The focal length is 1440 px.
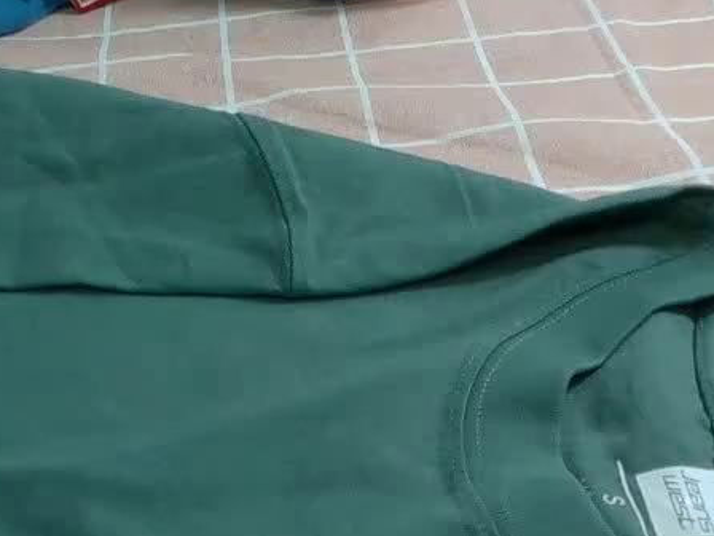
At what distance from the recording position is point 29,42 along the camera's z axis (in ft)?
1.89

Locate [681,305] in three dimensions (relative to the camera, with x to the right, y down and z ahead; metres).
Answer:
(0.087, 0.010, 0.403)

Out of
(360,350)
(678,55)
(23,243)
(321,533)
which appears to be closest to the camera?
(321,533)

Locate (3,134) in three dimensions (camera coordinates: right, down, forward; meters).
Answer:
(-0.118, -0.045, 0.477)

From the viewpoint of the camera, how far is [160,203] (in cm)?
45.2

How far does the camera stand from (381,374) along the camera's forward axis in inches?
15.11

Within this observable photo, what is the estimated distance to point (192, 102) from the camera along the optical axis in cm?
52.5

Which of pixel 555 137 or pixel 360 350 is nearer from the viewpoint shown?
pixel 360 350

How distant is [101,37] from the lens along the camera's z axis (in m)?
0.58

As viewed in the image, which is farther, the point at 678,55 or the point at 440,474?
the point at 678,55

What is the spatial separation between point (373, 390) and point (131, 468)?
67 mm

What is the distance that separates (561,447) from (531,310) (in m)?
0.06

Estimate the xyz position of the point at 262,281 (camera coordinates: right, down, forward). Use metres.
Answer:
(-0.028, 0.004, 0.422)

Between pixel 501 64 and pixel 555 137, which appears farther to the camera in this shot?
pixel 501 64

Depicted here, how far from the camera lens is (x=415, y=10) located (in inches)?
23.04

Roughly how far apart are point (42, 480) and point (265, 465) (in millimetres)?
55

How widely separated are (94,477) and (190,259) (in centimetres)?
9.8

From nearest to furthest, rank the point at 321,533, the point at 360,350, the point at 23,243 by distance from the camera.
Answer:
the point at 321,533 < the point at 360,350 < the point at 23,243

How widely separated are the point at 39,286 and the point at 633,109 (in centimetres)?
21.2

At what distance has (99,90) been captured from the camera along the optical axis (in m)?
0.49

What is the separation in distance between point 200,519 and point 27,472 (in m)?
0.05

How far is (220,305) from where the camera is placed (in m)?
0.42

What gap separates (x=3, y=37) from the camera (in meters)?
0.58
